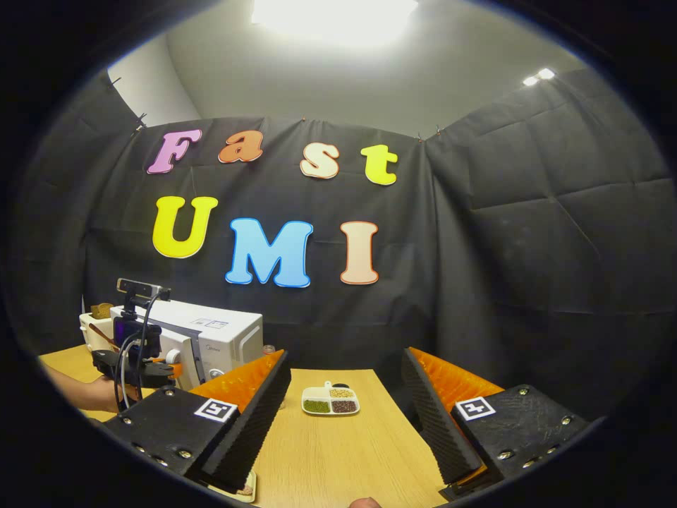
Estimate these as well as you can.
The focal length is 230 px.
> Which one is more distant from the lens: the spot at (x=522, y=225) or the spot at (x=474, y=152)? Return JSON.
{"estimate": "spot at (x=474, y=152)"}
> The spot at (x=328, y=397) — depth in centimeters? Roughly is fine. Return JSON.
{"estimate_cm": 53}
> What depth would a depth sensor at the camera report for the spot at (x=295, y=123) in centimeters? Roughly is fine. Return JSON.
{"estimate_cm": 103}
> what is distance of the spot at (x=515, y=287) to the camera
(Unit: centimeters) Roughly is fine. Return JSON.
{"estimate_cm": 50}
> The spot at (x=311, y=209): how much farther than the spot at (x=272, y=387) in centimeters? Roughly is fine. Return JSON.
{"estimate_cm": 85}
